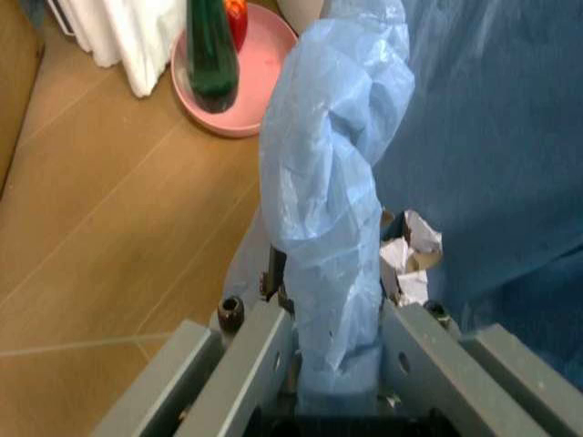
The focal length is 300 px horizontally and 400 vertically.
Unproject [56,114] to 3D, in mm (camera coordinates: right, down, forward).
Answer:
(-360, -121, 454)

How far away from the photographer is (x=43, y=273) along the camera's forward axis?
1.244 ft

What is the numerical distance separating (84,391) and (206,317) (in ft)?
0.490

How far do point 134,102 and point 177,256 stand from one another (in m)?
0.214

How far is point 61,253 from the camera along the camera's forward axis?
38.9 cm

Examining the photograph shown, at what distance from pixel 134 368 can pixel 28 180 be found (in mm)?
260

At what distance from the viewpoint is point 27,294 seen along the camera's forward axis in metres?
0.370

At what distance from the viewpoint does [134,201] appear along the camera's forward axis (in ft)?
1.385

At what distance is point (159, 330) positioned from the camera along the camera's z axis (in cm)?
37.3

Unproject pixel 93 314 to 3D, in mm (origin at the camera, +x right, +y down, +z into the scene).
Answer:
(-246, 91, 370)

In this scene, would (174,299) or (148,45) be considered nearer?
(174,299)

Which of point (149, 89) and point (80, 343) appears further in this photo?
point (149, 89)

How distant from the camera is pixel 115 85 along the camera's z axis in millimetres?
481

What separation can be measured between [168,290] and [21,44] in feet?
1.187

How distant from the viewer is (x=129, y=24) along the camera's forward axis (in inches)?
15.87

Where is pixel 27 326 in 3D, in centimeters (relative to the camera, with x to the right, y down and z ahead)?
(-31.9, 9.9, 35.8)

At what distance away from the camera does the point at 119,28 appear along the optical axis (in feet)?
1.296

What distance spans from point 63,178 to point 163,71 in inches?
7.75

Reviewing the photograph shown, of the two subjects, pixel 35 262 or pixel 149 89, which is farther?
pixel 149 89

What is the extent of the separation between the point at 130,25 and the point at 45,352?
33.4cm

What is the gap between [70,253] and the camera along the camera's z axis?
39.0 centimetres
